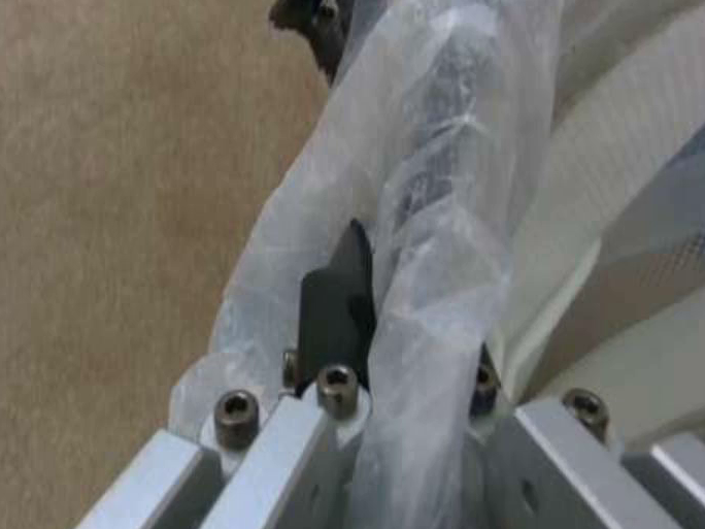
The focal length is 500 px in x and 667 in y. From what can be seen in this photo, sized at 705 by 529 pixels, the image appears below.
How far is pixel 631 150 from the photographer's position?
0.15 m

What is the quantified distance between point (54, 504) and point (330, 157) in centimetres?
33.7

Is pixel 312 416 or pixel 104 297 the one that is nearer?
pixel 312 416

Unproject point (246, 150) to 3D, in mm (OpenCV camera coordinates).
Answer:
(-95, -77, 446)

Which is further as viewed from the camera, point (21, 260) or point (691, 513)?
point (21, 260)

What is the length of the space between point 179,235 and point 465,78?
348 mm

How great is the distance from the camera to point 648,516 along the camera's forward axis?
0.242ft

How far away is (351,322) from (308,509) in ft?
0.14

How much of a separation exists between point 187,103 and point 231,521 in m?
0.42

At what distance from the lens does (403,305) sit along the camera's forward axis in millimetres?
108

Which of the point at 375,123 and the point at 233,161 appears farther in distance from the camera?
the point at 233,161

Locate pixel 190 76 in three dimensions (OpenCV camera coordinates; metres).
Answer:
(-0.150, -0.129, 0.453)

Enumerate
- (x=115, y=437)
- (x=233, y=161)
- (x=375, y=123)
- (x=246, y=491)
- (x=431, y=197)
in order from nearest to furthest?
1. (x=246, y=491)
2. (x=431, y=197)
3. (x=375, y=123)
4. (x=115, y=437)
5. (x=233, y=161)

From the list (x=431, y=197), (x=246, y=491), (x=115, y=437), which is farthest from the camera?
(x=115, y=437)

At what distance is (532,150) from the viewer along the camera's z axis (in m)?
0.13

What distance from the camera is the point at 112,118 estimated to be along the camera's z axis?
1.416 ft

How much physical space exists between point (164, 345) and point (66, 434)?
0.09 metres

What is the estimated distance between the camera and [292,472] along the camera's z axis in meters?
0.08

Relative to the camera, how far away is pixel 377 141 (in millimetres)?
139

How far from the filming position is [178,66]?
453mm

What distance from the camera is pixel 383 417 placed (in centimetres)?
10.2

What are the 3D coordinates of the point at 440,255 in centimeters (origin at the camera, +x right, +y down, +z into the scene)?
(1.9, -0.2, 11.0)

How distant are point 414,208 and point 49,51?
17.73 inches
